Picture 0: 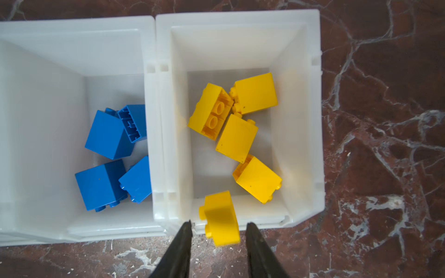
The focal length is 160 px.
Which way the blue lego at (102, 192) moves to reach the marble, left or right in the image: right.
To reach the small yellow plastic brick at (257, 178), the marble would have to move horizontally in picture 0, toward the left.
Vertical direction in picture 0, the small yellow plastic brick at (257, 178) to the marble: down.
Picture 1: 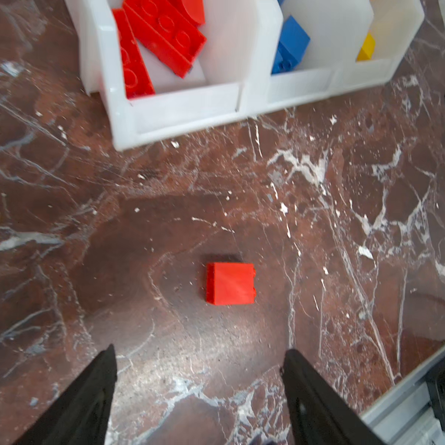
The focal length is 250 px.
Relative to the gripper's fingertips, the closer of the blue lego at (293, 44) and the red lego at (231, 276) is the red lego.
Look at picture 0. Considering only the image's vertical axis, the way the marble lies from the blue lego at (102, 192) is down.
